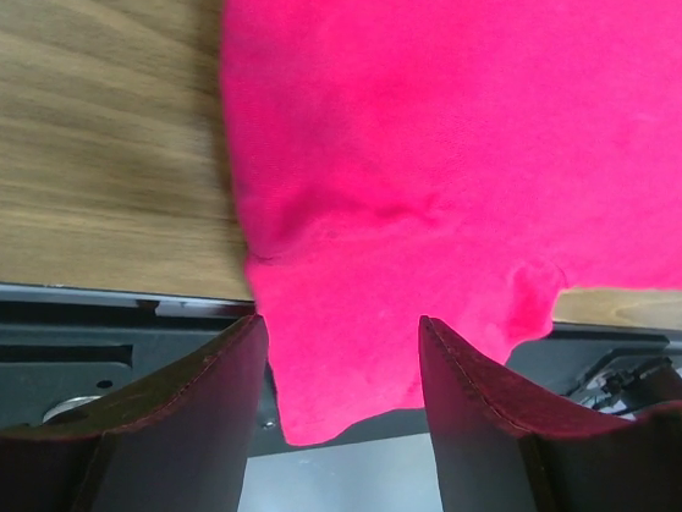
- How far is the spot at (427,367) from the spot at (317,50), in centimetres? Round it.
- about 9 cm
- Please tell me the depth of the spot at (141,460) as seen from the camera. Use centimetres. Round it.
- about 7 cm
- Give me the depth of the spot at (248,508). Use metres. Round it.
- about 0.39 m
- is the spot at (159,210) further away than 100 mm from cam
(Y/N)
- Y
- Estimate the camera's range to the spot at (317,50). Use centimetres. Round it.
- about 13 cm
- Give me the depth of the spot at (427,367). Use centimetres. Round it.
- about 14 cm
